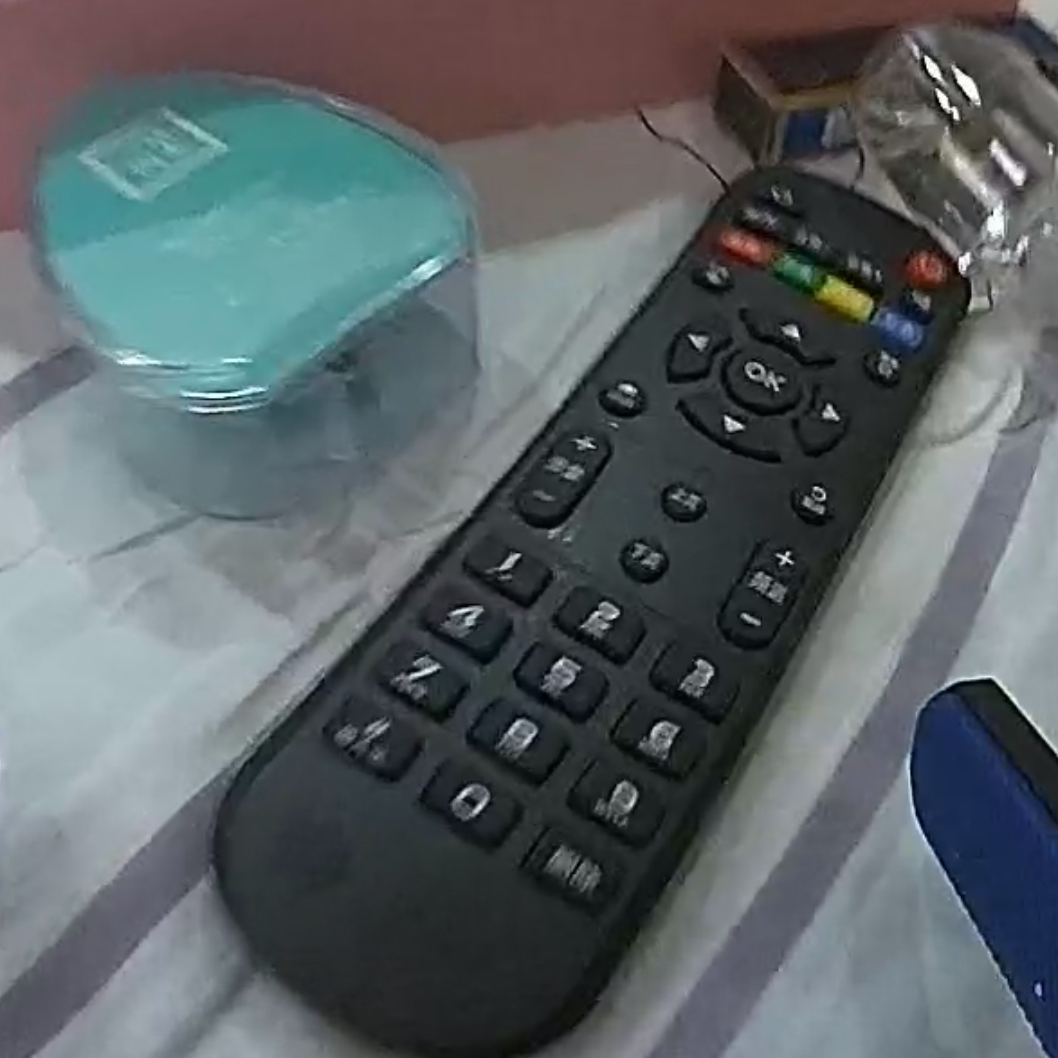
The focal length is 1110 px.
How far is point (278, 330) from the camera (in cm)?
13.4
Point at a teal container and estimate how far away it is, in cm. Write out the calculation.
Position in the image: (264, 262)
Edges: (87, 345), (461, 184)
Apparent size = sqrt((461 - 87)**2 + (345 - 184)**2) = 407 px
Real size ~ 5.3 cm
Distance from the camera = focal length * real size / apparent size = 1110 * 5.3 / 407 = 14.5 cm
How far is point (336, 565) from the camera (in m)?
0.143
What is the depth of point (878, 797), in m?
0.121
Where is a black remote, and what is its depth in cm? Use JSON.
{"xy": [453, 839], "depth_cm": 10.9}
